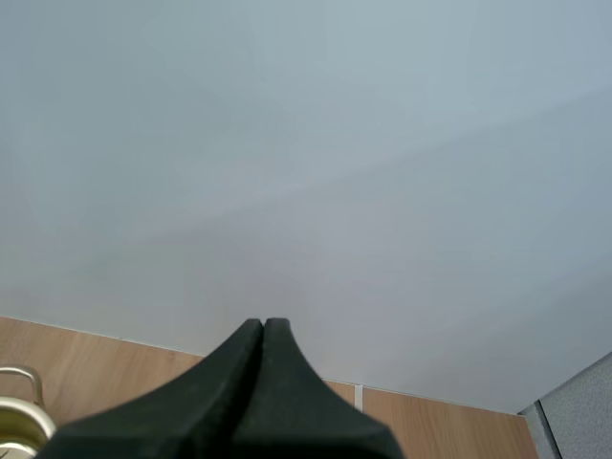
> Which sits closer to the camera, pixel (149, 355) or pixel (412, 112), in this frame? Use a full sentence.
Of pixel (149, 355) and pixel (412, 112), the one in front from the camera's view is pixel (412, 112).
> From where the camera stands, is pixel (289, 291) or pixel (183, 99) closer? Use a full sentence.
Depth-wise, of pixel (289, 291) and pixel (183, 99), the nearer is pixel (183, 99).
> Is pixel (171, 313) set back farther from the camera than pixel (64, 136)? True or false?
true
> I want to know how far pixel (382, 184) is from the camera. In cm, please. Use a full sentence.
The photo places pixel (382, 184) at a depth of 30.9 centimetres.
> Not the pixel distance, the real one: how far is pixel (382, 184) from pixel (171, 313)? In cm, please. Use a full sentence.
The actual distance between pixel (382, 184) and pixel (171, 313) is close to 31.7 centimetres.
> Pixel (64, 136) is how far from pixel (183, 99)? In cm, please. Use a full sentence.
Measured in 3D, the distance from pixel (183, 99) to pixel (64, 136) is 11.4 centimetres.
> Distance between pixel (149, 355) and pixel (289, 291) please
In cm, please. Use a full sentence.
The actual distance between pixel (149, 355) and pixel (289, 291) is close to 25.0 centimetres.
